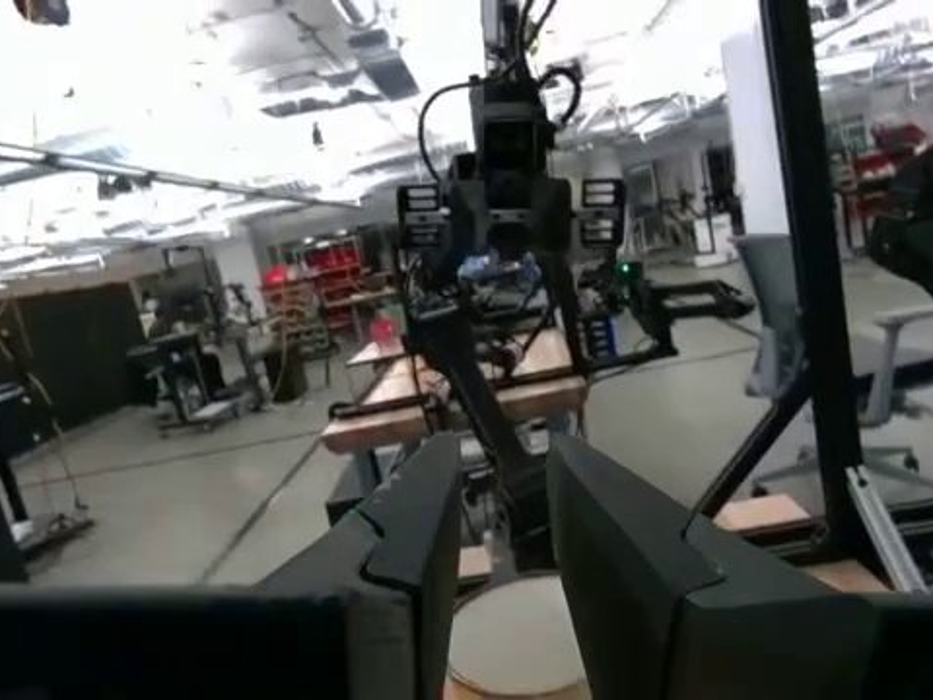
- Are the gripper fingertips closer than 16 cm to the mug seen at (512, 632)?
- nope
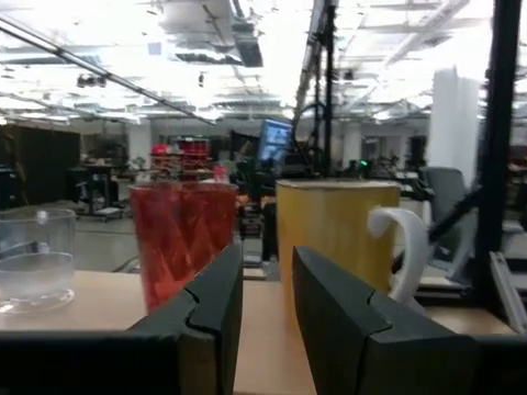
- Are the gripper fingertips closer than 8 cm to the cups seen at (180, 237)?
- nope
